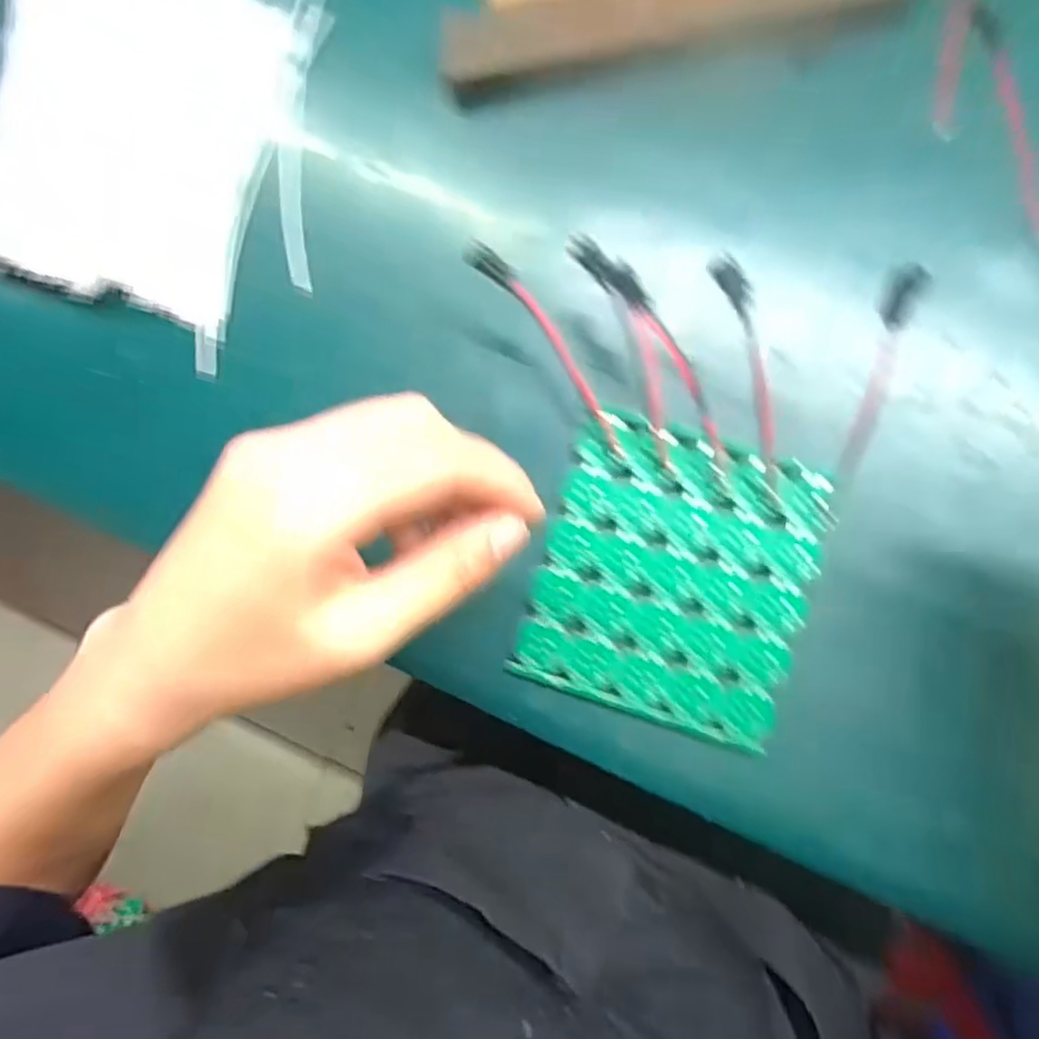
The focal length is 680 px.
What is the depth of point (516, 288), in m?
0.266
